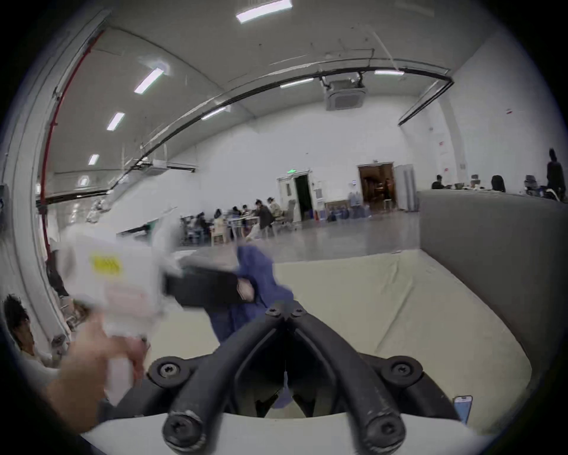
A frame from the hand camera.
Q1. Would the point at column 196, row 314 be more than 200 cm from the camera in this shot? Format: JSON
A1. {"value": false}

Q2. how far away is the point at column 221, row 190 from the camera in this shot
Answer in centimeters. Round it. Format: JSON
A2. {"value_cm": 826}

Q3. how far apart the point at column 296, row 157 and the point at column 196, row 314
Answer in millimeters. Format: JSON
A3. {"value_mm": 7238}

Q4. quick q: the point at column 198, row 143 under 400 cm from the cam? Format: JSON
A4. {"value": false}

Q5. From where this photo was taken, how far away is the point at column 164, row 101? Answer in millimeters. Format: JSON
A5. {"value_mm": 3595}

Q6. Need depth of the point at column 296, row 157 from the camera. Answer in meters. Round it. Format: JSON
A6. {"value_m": 7.02}

